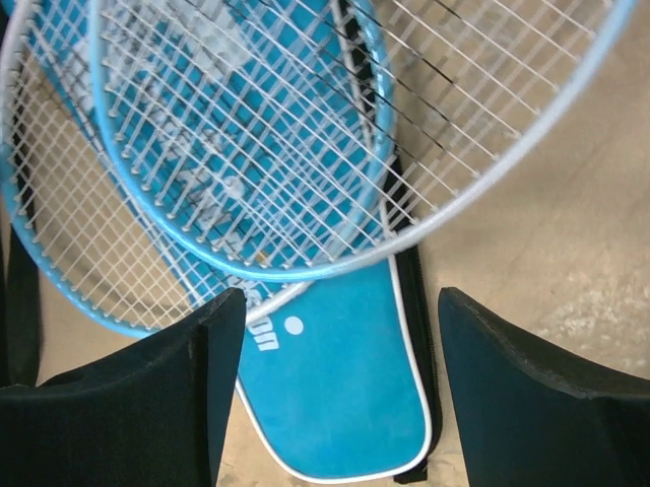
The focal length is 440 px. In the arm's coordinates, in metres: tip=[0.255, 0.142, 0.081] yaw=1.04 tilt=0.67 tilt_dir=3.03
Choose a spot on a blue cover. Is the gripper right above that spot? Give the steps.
Blue cover: at (344, 407)
Going straight down, the gripper lands at: (368, 264)
Gap right in the picture ≈ -0.019 m
Gap up in the picture ≈ -0.089 m
Picture right, in the arm's axes = (cos(yaw), sin(yaw)) = (cos(1.04), sin(1.04)) = (0.506, 0.862)
Picture up, in the arm's axes = (-sin(yaw), cos(yaw)) = (-0.862, 0.506)
Move = gap right * picture right + gap up * picture up = -0.019 * (0.506, 0.862) + (-0.089) * (-0.862, 0.506) = (0.067, -0.061) m
Goal = tip + move = (0.255, 0.142) + (0.067, -0.061) = (0.322, 0.081) m
Distance to move = sqrt(0.067^2 + (-0.061)^2) = 0.091 m
Lined up (within 0.02 m)? 0.091 >= 0.02, so no
